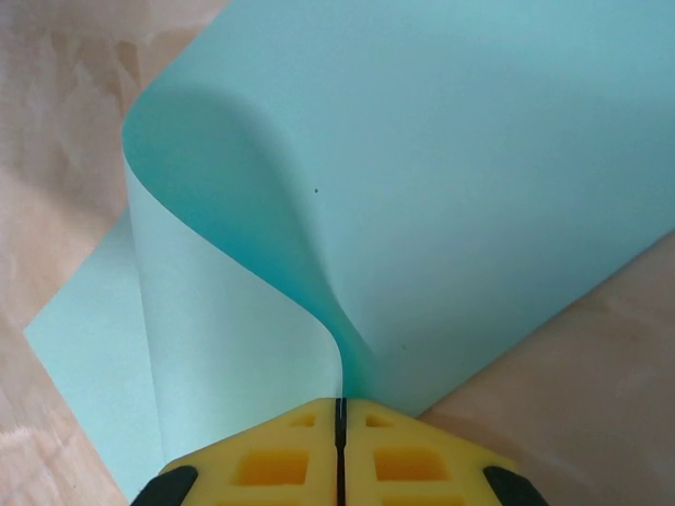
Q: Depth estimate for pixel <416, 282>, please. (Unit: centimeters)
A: 8.4 cm.
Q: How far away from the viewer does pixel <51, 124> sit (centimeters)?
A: 14.6 cm.
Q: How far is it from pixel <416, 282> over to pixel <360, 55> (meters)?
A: 0.046 m.
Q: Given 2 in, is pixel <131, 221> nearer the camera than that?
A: No.
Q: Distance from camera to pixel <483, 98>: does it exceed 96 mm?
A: No.
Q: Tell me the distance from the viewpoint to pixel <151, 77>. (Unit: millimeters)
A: 118 mm.
